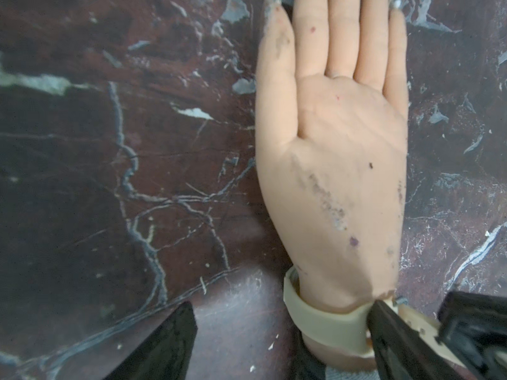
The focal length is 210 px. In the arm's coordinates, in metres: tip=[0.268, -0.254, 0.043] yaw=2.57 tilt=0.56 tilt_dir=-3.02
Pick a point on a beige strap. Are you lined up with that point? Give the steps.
Beige strap: pixel (325, 325)
Spot straight below the gripper: (258, 278)
Offset right in the picture ≈ 0.018 m
Offset up in the picture ≈ -0.006 m
Picture right, in the arm's axes = (cos(yaw), sin(yaw)) = (cos(2.57), sin(2.57)) = (-0.841, 0.541)
Picture up, in the arm's axes = (-sin(yaw), cos(yaw)) = (-0.541, -0.841)
Move = offset right × picture right + offset up × picture up = 0.018 × (-0.841, 0.541) + (-0.006) × (-0.541, -0.841) = (-0.012, 0.015) m
New position = tip + move = (0.268, -0.254) + (-0.012, 0.015) = (0.256, -0.239) m
Length of the move = √((-0.012)² + 0.015²) = 0.019 m
Lined up (within 0.02 m)? 0.019 < 0.02, so yes
